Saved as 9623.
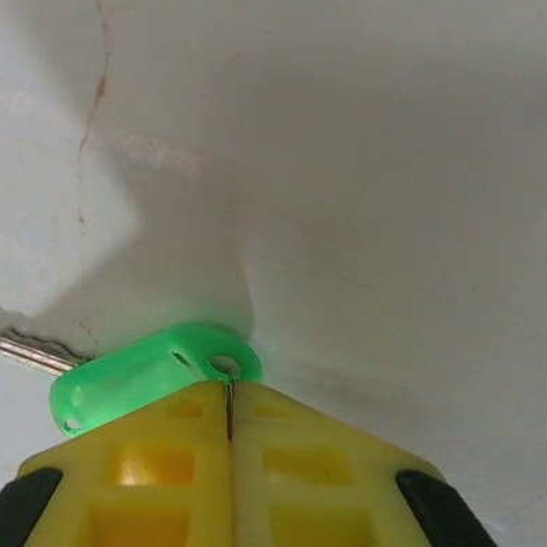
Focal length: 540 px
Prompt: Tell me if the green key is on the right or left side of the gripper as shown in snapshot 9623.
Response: left

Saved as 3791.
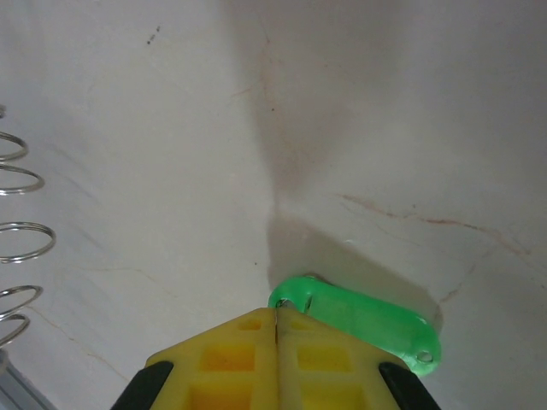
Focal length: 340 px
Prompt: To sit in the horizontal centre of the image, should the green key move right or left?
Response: left

